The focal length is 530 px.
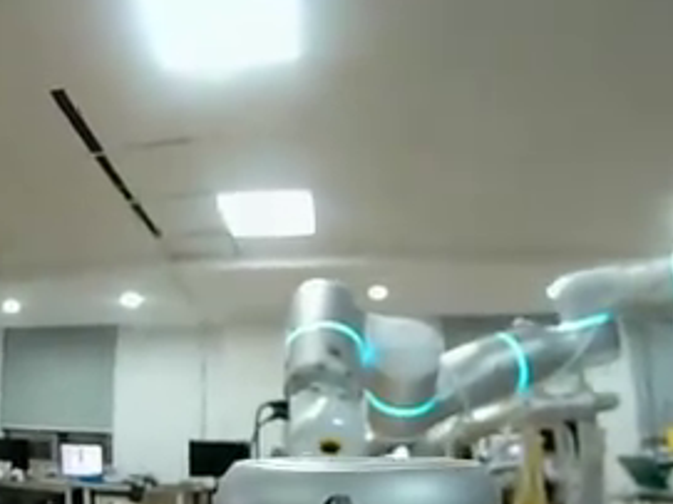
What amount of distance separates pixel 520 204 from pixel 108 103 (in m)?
2.650

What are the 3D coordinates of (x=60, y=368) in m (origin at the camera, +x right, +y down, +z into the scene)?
(-2.803, 1.082, 4.711)

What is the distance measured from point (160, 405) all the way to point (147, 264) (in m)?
1.480

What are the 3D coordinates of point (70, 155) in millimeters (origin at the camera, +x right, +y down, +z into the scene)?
(-1514, -597, 2720)

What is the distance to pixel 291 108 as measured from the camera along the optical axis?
2.567 m

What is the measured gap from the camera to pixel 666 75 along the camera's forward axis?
7.035 feet

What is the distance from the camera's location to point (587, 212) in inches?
138.73

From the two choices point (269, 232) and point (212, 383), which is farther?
point (212, 383)

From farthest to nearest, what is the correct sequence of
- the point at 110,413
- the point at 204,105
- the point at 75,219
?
the point at 110,413
the point at 75,219
the point at 204,105

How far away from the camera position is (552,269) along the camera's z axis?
4.447 meters

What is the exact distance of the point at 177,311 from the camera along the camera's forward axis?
16.419 feet

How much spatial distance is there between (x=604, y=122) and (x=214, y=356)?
3.973 m

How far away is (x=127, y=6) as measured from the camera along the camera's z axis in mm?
1843

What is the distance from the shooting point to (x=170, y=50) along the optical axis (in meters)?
2.002

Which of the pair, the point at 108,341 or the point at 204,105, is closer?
the point at 204,105

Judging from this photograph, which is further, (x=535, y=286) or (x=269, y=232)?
(x=535, y=286)

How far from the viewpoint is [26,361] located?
468.2 cm

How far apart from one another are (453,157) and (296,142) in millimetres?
902

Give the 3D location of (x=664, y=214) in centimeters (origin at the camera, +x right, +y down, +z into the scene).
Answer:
(249.0, -36.9, 348.3)

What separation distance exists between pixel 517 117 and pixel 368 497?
9.241 ft

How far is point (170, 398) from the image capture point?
15.578 feet

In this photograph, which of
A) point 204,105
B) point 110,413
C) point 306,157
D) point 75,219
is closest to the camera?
point 204,105

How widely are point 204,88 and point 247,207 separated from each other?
1165 millimetres
